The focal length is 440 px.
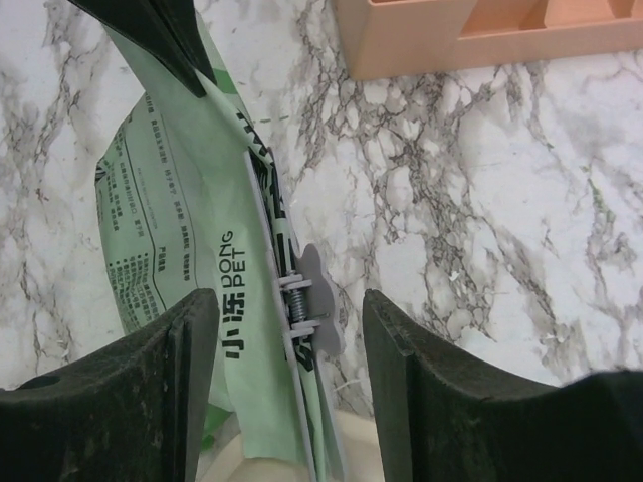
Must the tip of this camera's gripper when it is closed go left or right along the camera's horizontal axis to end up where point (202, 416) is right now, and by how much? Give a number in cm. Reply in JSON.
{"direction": "left", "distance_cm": 2.3}

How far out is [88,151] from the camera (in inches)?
13.81

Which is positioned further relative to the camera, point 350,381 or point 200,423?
point 350,381

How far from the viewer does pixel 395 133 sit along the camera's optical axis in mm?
379

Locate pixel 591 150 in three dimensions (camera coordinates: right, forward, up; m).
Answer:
(0.238, 0.391, 0.080)

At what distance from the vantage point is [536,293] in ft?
1.157

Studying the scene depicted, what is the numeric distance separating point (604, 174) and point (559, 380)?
184mm

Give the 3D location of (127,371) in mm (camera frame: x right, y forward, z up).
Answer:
(-35, 78, -24)

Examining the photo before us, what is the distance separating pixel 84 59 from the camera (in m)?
0.372

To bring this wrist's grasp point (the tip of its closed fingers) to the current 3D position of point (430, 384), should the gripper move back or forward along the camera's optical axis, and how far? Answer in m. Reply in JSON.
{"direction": "back", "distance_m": 0.077}

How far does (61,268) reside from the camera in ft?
1.066

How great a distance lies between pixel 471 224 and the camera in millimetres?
363

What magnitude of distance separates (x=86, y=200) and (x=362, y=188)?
22.2cm

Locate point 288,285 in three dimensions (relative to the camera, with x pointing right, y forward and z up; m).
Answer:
(-0.013, 0.175, -0.018)

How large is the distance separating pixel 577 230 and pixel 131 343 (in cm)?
37.7

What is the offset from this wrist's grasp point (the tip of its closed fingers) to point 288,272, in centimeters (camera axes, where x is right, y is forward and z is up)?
(-0.3, 3.0, 0.7)

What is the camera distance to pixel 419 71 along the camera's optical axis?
0.393 meters

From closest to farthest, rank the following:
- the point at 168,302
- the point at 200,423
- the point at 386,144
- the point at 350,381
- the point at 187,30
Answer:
the point at 200,423 < the point at 187,30 < the point at 168,302 < the point at 350,381 < the point at 386,144

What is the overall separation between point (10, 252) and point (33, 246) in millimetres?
18

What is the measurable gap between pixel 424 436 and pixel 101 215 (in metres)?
0.245

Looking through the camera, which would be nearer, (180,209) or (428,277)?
(180,209)

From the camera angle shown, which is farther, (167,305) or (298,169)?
(298,169)

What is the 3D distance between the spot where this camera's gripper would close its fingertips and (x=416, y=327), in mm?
54

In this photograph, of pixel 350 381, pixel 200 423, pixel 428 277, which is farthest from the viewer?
pixel 428 277

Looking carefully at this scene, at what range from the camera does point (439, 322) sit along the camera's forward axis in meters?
0.340

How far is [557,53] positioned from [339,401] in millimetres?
362

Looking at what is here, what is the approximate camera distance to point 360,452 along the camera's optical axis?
22.5cm
